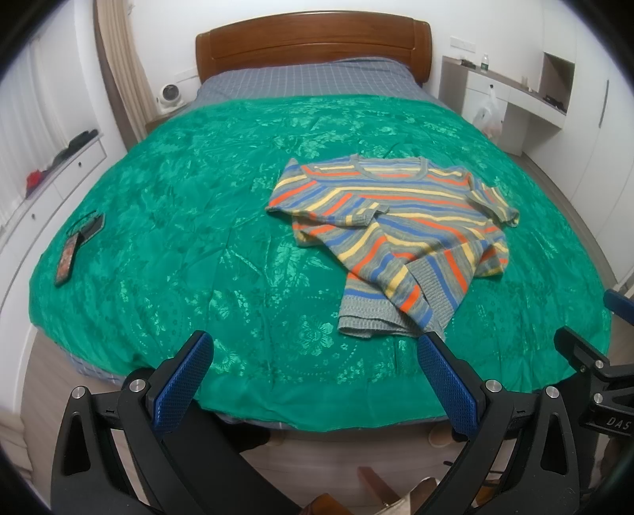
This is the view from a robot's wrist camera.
### Give the depth of pixel (463, 199) relative to the camera.
Approx. 417 millimetres

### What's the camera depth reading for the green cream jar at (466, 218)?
Not found

### Less than 4000 millimetres from the camera: is that where pixel (424, 84) is? Write 1 for yes and 0 for no.
1

